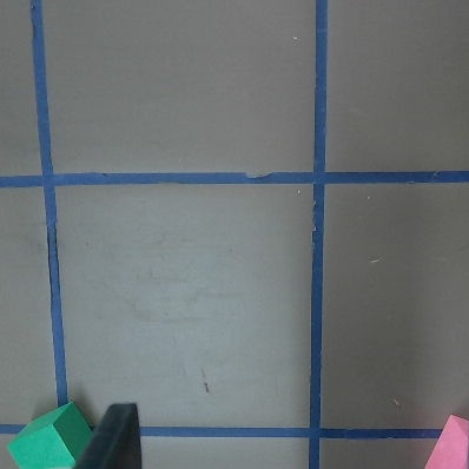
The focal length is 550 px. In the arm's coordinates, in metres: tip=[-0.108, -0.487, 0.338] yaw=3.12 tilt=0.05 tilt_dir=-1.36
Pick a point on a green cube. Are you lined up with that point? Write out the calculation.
Green cube: at (51, 443)
Where the gripper would land: (290, 265)
Error right in the picture ≈ -0.209 m
Error up in the picture ≈ -0.149 m
Picture right, in the arm's axes = (cos(yaw), sin(yaw)) = (cos(3.12), sin(3.12)) = (-1.000, 0.022)
Picture up, in the arm's axes = (-sin(yaw), cos(yaw)) = (-0.022, -1.000)
Move = error right × picture right + error up × picture up = -0.209 × (-1.000, 0.022) + (-0.149) × (-0.022, -1.000) = (0.212, 0.144) m
Goal = tip + move = (-0.108, -0.487) + (0.212, 0.144) = (0.104, -0.343) m
Distance to move = √(0.212² + 0.144²) = 0.256 m
Lined up (within 0.02 m)? 0.256 ≥ 0.02, so no
